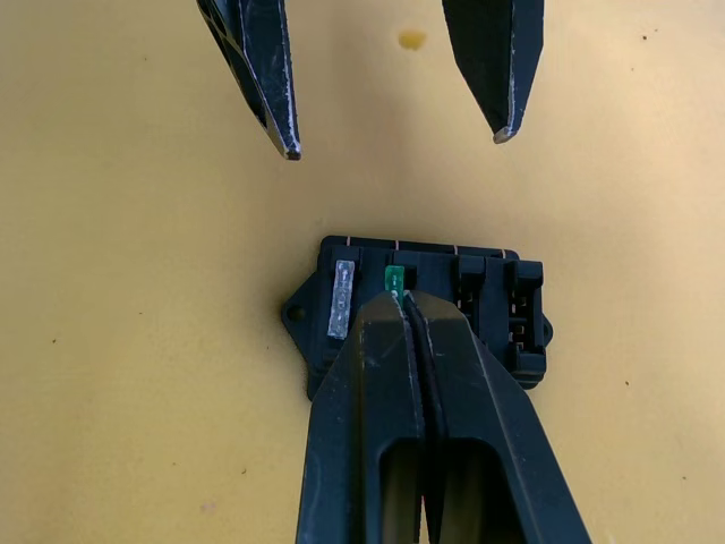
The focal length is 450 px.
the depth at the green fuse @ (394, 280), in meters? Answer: 0.121
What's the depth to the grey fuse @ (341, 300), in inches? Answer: 4.8
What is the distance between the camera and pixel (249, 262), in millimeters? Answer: 127
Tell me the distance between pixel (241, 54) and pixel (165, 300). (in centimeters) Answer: 6.9
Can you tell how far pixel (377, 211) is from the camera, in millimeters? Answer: 138
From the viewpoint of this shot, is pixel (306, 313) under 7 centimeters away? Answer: no
